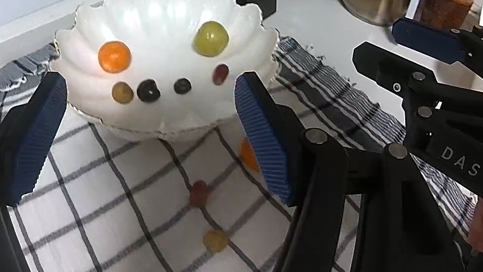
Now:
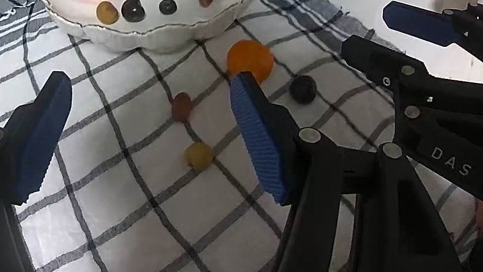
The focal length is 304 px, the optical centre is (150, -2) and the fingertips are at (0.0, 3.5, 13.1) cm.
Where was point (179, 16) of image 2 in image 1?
[194, 96]
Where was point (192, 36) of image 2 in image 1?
[207, 119]
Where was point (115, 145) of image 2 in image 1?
[138, 229]
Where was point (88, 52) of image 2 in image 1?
[105, 134]
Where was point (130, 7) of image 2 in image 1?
[145, 89]
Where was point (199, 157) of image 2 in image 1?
[216, 243]
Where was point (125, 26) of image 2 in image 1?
[141, 107]
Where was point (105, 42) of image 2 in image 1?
[122, 125]
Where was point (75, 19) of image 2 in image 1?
[90, 99]
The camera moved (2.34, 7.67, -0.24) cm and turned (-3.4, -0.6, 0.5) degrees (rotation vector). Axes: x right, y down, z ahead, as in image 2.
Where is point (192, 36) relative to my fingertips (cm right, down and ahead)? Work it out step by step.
Match in image 1: (207, 119)
Lens distortion: too large to triangulate
Estimated depth ≈ 28.6 cm
Right of the camera = (x − centre x) × depth ÷ focal length = (192 − 150) × 28.6 ÷ 304 = 4.0 cm
Down from the camera = (y − centre y) × depth ÷ focal length = (36 − (-2)) × 28.6 ÷ 304 = 3.6 cm
Offset = (right, down, depth) − fingertips = (4.0, 3.6, 28.6) − (0.0, 3.5, 13.1) = (4.0, 0.1, 15.5) cm
Between the fingers? no
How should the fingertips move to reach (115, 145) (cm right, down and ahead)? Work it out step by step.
Match in image 1: (138, 229)
Lens distortion: too large to triangulate
Estimated depth ≈ 23.9 cm
Right of the camera ≈ -3.0 cm
Down from the camera ≈ 12.7 cm
Offset = (right, down, depth) − fingertips = (-3.0, 12.7, 23.9) − (0.0, 3.5, 13.1) = (-3.0, 9.2, 10.8) cm
Between the fingers? no
